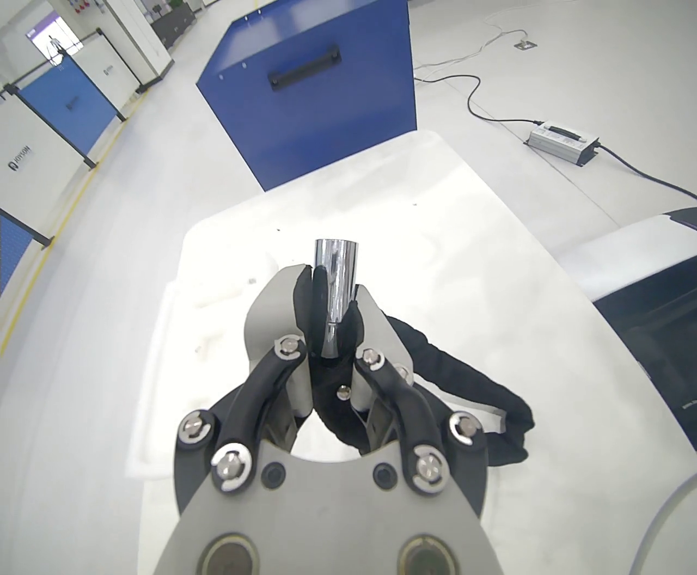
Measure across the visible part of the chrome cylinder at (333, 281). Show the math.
Real size: about 5.1 cm
Endpoints: (330, 358), (336, 239)
Size in pixels = sqrt((336 - 330)^2 + (358 - 239)^2) = 119 px
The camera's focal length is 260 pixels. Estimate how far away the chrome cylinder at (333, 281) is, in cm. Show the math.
Distance = focal length * real size / size in pixels = 260 * 5.1 / 119 = 11.1 cm
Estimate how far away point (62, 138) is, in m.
2.885
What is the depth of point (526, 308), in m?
0.295
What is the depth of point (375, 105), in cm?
54.2
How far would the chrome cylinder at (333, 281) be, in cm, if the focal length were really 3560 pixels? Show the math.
Distance = focal length * real size / size in pixels = 3560 * 5.1 / 119 = 152.6 cm
